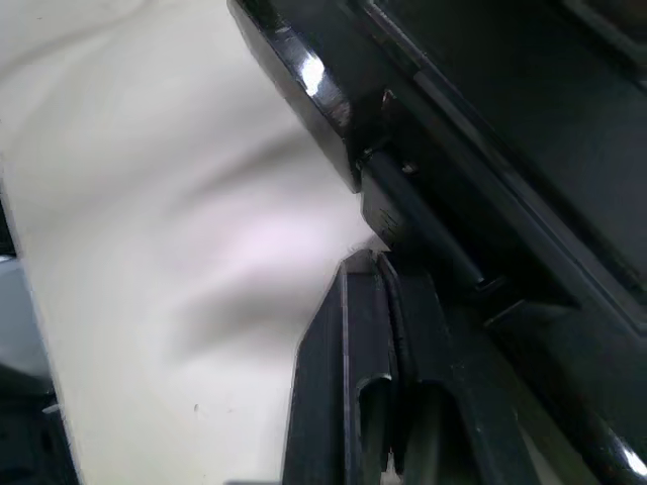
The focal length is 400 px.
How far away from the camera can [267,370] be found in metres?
0.100

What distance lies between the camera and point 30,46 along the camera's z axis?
0.512ft

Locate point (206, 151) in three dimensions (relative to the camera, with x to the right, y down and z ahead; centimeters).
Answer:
(-3.4, -2.8, 12.2)

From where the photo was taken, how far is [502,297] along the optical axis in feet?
0.217

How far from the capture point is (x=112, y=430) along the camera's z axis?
100 mm

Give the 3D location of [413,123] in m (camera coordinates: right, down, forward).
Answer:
(0.017, -0.021, 0.069)

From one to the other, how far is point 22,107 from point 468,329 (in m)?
0.168

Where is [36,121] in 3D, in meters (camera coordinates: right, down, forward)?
(-0.101, -0.043, 0.141)

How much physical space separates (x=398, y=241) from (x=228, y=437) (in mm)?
62

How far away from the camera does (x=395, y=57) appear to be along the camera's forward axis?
0.228 ft

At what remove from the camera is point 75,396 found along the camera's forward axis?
0.342 ft

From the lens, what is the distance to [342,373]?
6.1cm

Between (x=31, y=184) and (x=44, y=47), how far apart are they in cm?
6.3

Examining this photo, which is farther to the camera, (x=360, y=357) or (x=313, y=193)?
(x=313, y=193)

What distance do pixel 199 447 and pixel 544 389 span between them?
0.077 metres

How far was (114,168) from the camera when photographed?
0.126 meters

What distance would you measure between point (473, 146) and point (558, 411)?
0.046 metres

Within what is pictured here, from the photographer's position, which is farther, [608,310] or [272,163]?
[272,163]

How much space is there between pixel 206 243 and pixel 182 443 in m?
0.052

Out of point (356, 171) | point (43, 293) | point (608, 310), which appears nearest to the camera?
point (608, 310)

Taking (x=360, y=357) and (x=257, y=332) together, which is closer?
(x=360, y=357)

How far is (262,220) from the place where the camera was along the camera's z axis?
0.112 m

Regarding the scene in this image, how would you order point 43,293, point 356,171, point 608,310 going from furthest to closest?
point 43,293 → point 356,171 → point 608,310
